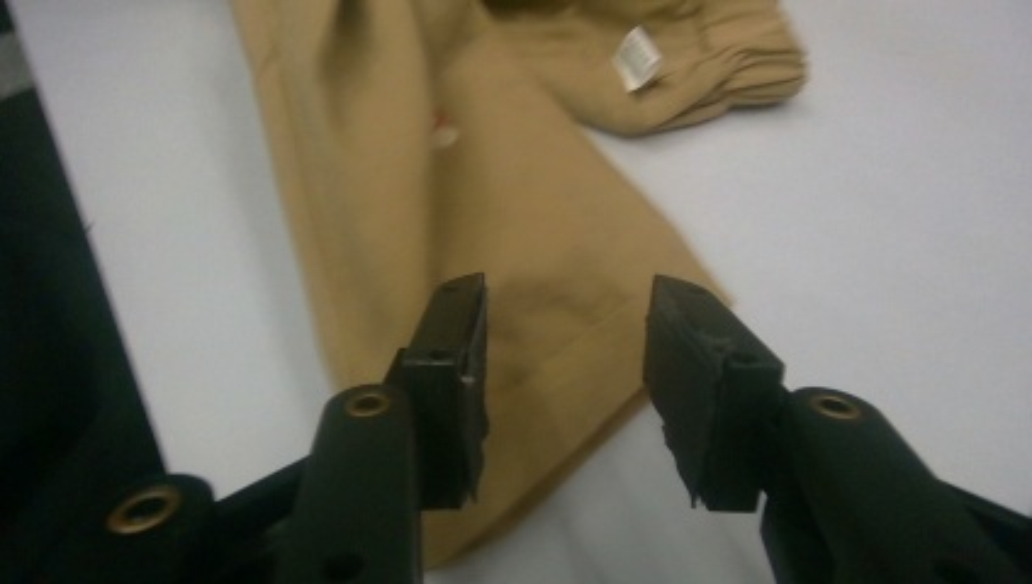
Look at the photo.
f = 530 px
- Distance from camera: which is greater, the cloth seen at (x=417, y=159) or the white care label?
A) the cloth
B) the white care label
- B
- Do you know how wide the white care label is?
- 1.6 cm
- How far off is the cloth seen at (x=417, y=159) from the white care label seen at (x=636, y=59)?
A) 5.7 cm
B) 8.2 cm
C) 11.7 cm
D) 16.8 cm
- C
